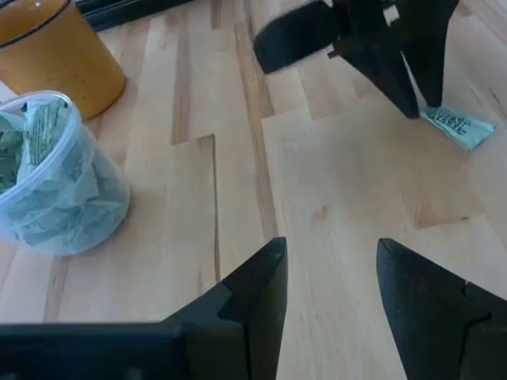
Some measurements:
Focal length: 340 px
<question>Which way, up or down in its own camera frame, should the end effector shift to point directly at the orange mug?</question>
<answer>up</answer>
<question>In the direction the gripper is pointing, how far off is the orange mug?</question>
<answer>21.9 centimeters</answer>
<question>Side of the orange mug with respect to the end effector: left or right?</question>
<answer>left</answer>
